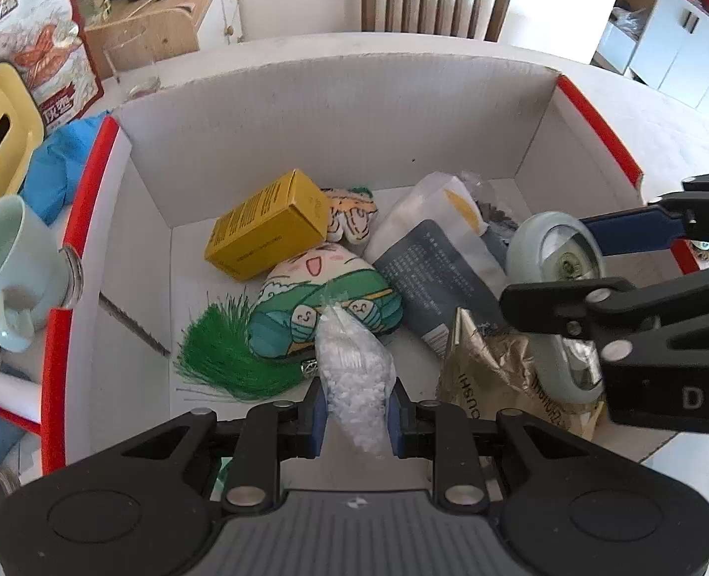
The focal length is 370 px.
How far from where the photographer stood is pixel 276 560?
4.3cm

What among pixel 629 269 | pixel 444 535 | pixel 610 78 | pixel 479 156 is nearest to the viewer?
pixel 444 535

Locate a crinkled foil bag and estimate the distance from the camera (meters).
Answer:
(494,379), 0.149 meters

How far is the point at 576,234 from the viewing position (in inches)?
5.40

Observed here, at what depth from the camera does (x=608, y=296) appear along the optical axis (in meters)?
0.084

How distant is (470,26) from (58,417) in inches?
48.86

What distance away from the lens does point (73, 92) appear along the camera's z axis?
0.299 metres

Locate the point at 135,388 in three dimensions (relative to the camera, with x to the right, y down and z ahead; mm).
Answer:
(-105, 47, 151)

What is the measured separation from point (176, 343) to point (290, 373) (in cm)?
7.7

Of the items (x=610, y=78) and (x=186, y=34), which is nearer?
(x=186, y=34)

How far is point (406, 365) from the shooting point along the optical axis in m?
0.207

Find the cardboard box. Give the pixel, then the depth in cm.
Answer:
[340, 115], 20.4 cm

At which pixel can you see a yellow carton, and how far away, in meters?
[268, 232], 0.186 meters

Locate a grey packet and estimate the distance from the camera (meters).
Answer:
(440,284), 0.186 meters

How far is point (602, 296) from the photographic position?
8.5 centimetres

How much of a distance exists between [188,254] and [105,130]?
4.21 inches

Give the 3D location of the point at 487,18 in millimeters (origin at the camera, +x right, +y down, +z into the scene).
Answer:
(399, -815, 855)

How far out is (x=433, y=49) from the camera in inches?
15.33

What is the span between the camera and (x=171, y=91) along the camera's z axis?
0.162 m

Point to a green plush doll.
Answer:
(283, 329)

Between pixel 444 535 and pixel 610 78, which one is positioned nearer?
pixel 444 535
